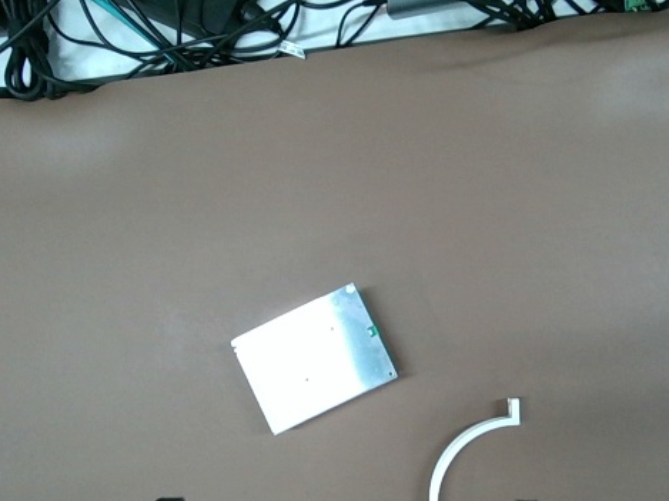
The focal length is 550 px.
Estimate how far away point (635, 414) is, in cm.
54.4
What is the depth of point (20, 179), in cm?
57.8
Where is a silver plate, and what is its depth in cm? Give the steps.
Position in the image: (320, 354)
Opposite edges: (251, 388), (377, 329)
Size in pixels = √((377 − 251)² + (388 − 329)²) = 139 px
Real size ≈ 13.0 cm
Depth = focal length × real size / size in pixels = 550 × 13.0 / 139 = 51.4 cm
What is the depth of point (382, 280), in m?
0.56
